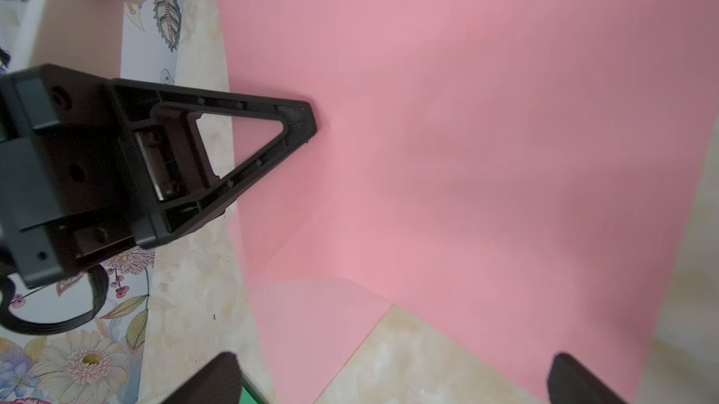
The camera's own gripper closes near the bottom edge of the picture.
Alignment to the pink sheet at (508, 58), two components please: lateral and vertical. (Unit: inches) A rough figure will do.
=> 2 to the right; 3 up
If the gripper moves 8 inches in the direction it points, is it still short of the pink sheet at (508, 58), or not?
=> No
